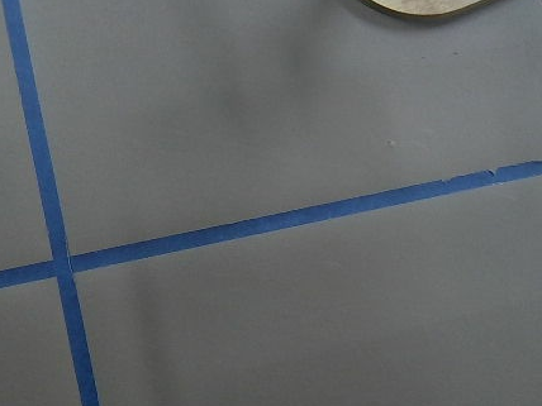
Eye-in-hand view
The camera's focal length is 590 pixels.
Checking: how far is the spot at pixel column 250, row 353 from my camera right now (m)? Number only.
0.356

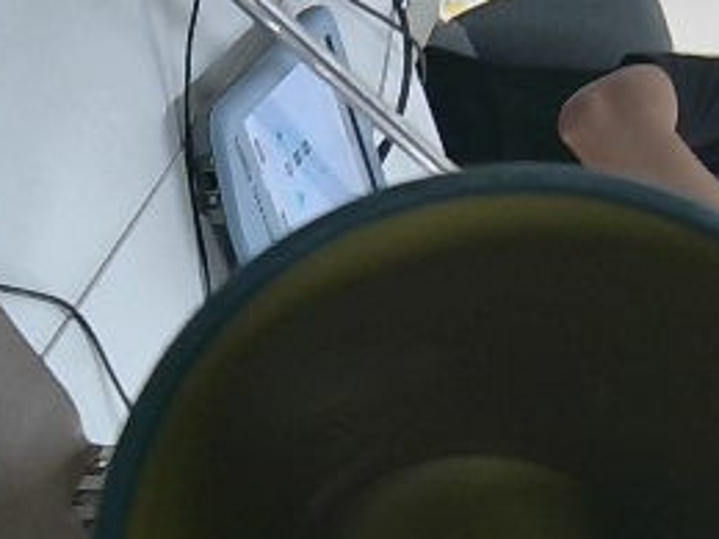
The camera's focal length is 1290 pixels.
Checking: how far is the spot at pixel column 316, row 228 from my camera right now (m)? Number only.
0.133

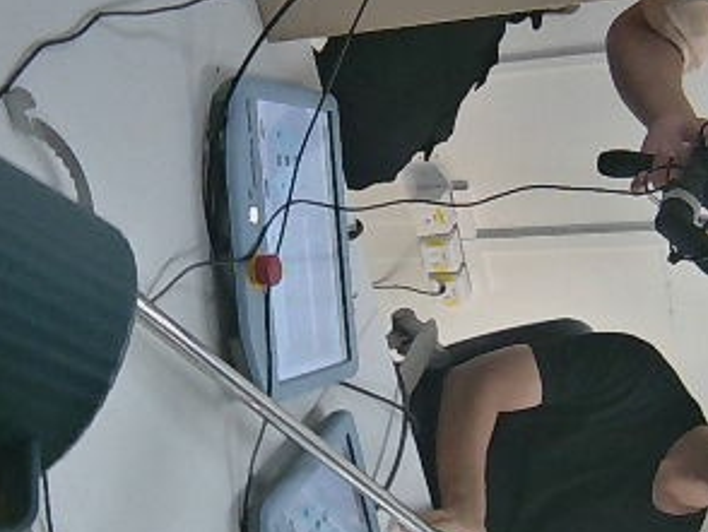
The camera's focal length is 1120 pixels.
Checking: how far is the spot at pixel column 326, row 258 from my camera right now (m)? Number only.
1.157

